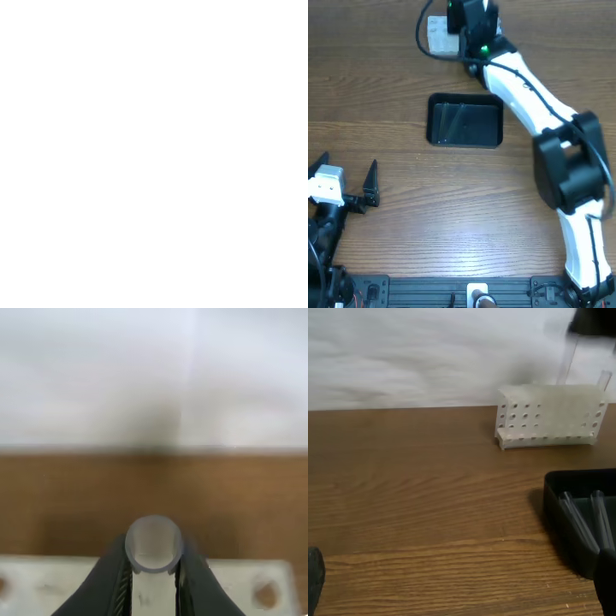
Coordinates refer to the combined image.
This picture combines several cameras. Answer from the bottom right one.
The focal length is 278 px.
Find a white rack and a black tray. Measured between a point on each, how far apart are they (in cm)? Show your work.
White rack: pixel (553, 416), depth ≈ 46.4 cm
Black tray: pixel (570, 539), depth ≈ 28.8 cm
Offset in the image plane ≈ 16.4 cm
Depth offset = 46.4 − 28.8 = 17.6 cm
Distance = √(offset in the image plane² + depth offset²) = √(16.4² + 17.6²) = 24.1 cm
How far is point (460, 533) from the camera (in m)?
0.32
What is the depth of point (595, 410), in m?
0.47
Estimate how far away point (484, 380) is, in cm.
60.7
